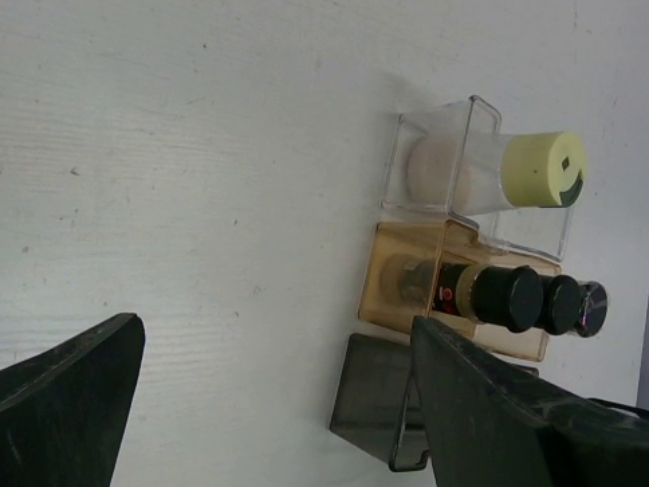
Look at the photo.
Q1. Estimate depth: point (158, 387). Use cm. Answer in JSON.
A1. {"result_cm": 28.6}

Q2. Hey, which is nearer the camera, point (641, 121) or point (231, 209)? Answer in JSON.
A2. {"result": "point (231, 209)"}

Q3. How far from the camera would you say point (229, 197) is? Use cm. Answer in JSON.
A3. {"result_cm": 30.8}

Q4. Find the depth of point (593, 44). Use cm. Answer in JSON.
A4. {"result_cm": 58.2}

Q5. Camera distance of point (642, 425)? Use cm. Answer in JSON.
A5. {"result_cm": 7.5}

Q6. Range to point (279, 30)? Use cm. Answer in JSON.
A6. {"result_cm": 32.2}

